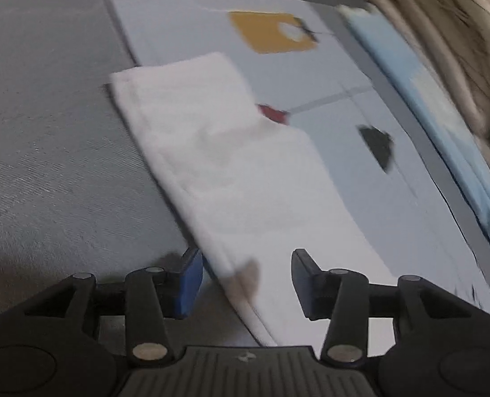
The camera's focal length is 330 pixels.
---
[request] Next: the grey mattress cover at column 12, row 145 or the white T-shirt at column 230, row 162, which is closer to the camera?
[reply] The grey mattress cover.
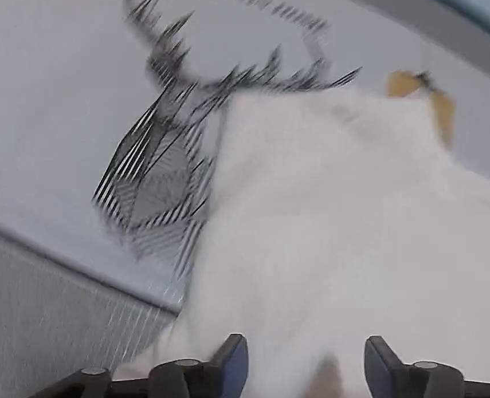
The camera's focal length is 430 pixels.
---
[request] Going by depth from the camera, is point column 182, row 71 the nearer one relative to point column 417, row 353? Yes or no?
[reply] No.
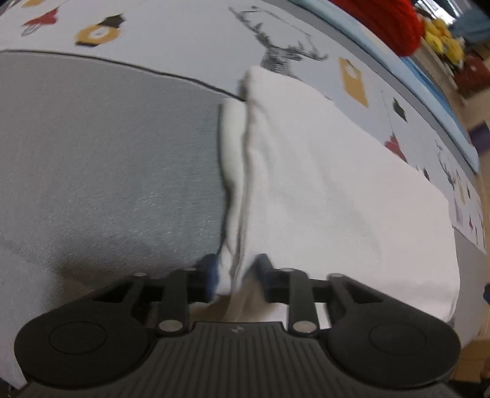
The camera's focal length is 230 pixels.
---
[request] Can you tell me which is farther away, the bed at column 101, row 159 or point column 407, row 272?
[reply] Point column 407, row 272.
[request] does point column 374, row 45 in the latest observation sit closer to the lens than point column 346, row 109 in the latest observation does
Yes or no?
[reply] No.
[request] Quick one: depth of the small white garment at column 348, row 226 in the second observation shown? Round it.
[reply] 24 centimetres.
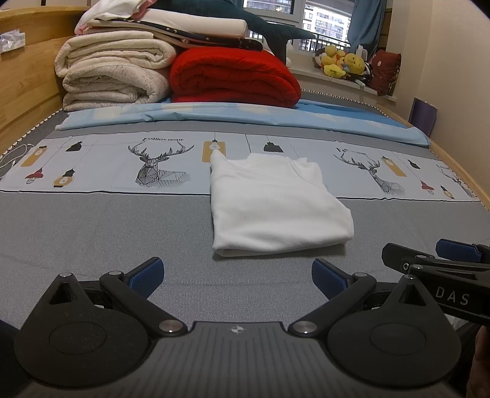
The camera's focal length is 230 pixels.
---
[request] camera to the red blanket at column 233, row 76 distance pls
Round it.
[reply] 83 centimetres.
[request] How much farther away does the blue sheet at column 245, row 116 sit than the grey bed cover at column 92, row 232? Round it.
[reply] 44 centimetres.
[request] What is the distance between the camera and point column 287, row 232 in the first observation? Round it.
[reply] 23 centimetres.
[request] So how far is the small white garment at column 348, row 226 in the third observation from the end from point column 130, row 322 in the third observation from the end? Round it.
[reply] 13 centimetres.
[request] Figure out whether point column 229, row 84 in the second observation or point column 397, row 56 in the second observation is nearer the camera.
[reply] Point column 229, row 84 in the second observation.
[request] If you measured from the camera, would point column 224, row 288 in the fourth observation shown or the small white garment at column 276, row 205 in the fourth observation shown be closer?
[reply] Point column 224, row 288 in the fourth observation shown.
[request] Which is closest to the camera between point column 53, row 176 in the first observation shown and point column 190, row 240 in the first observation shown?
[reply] Point column 53, row 176 in the first observation shown.
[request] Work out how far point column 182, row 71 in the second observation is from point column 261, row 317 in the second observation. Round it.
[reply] 16 centimetres.
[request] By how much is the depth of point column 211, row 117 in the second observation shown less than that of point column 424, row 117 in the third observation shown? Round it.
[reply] 23 centimetres.
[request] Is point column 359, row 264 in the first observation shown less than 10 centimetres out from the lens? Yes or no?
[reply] No.
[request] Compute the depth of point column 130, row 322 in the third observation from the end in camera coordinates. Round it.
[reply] 19 centimetres.
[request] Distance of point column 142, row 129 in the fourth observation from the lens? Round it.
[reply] 67 centimetres.
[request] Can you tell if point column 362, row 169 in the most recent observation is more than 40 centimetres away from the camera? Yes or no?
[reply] Yes.
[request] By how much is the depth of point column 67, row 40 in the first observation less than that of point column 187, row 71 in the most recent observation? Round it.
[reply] 59 centimetres.
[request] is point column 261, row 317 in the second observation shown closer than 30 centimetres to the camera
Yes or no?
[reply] Yes.
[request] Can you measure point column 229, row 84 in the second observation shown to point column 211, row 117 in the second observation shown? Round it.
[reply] 3 centimetres.
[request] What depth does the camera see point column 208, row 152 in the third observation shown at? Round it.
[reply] 19 centimetres.
